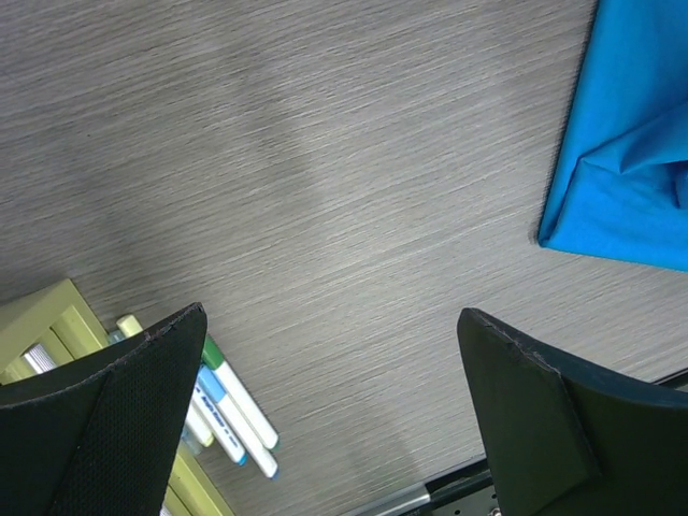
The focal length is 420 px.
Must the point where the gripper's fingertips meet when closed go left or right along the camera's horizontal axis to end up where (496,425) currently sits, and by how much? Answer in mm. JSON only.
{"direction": "right", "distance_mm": 45}

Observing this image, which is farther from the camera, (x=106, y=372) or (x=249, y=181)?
(x=249, y=181)

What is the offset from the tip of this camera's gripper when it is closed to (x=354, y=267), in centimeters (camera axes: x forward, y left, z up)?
(17.1, -1.0, 1.3)

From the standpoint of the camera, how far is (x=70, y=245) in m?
0.278

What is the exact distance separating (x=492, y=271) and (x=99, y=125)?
30.1 cm

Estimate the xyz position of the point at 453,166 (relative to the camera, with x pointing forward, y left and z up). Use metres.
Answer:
(0.310, -0.080, 0.069)

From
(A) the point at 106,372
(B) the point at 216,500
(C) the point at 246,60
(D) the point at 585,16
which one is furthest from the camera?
(B) the point at 216,500

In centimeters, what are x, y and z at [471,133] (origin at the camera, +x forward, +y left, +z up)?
(30.5, -9.2, 9.2)

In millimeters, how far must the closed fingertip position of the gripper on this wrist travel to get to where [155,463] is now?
71

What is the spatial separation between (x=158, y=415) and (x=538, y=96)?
31.7cm

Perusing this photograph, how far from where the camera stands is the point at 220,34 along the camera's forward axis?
257mm

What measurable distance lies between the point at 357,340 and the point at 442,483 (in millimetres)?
186

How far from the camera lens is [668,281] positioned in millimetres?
381

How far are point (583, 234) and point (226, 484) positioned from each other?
359mm

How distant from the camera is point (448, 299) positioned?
1.129 feet

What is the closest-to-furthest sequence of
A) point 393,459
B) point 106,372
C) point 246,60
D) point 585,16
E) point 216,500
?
point 106,372 < point 246,60 < point 585,16 < point 216,500 < point 393,459

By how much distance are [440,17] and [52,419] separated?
0.991 ft

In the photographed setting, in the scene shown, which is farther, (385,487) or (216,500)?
(385,487)

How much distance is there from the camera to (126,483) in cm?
9.2

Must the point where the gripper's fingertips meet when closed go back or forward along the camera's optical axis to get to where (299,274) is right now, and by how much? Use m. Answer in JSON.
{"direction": "forward", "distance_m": 0.164}

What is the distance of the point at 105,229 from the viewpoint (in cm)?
27.9

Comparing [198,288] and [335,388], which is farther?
[335,388]

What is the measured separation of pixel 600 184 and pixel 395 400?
0.241 meters

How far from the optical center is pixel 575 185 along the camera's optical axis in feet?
1.053

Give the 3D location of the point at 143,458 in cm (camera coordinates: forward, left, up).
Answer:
(10.0, 4.8, -4.7)

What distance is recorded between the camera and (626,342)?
395 mm

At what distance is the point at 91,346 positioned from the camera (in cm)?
28.4
